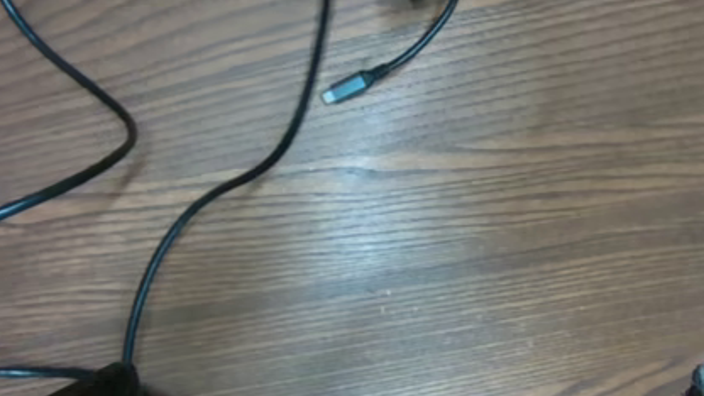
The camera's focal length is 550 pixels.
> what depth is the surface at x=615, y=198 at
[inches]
Estimated at 13.9 inches.
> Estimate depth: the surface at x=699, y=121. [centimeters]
That's 36.3 centimeters.
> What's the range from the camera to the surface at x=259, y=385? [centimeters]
It's 32.7 centimeters away.
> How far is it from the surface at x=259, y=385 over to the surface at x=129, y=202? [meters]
Just about 0.128 meters.
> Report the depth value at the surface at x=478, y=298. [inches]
13.4 inches or so.
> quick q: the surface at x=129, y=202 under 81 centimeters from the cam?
Yes.
